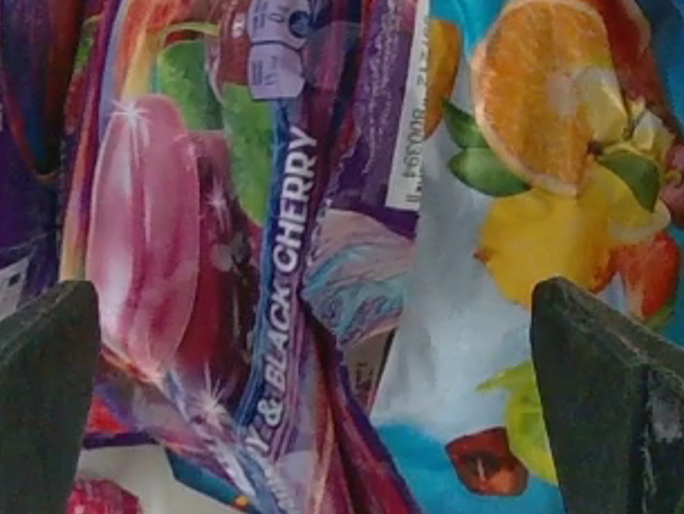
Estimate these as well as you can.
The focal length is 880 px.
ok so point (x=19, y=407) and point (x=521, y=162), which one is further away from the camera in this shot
point (x=521, y=162)
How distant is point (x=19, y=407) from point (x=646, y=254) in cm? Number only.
13.5
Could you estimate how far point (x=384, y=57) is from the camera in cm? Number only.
12.3
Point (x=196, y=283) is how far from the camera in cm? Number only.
13.9
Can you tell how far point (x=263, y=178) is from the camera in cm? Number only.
12.8
